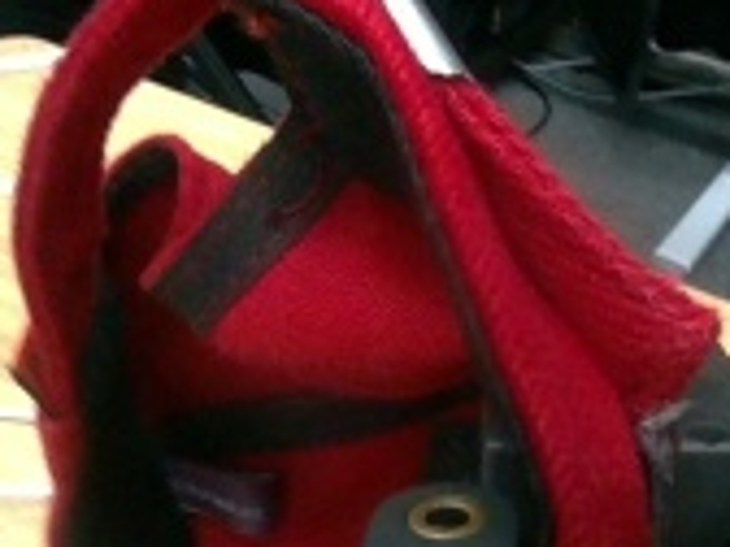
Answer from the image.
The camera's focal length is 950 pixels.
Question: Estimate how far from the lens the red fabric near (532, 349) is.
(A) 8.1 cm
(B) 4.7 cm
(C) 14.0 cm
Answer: A

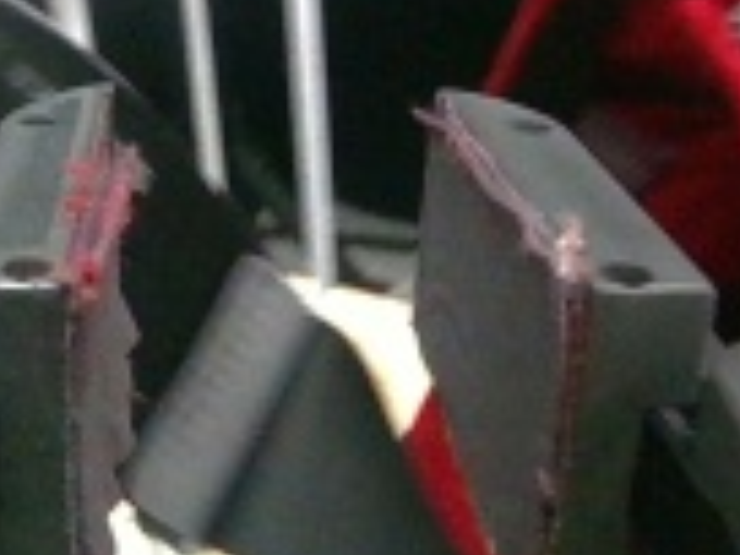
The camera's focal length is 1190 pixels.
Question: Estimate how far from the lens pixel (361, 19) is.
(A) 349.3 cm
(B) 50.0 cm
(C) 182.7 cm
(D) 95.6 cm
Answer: C

